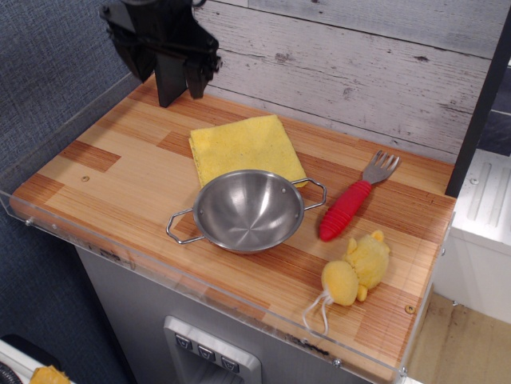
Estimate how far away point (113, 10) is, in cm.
39.3
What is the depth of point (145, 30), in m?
0.371
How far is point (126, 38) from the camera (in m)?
0.402
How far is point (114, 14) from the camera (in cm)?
39.1
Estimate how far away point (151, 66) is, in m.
0.444
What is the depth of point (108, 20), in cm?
38.9
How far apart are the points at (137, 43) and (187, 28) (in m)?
0.053
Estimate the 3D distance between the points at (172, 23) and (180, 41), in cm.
1.6
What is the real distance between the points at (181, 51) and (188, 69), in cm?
1.7
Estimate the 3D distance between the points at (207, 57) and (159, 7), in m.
0.053
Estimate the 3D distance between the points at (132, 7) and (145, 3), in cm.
1.6
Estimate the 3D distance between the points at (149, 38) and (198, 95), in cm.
6.5
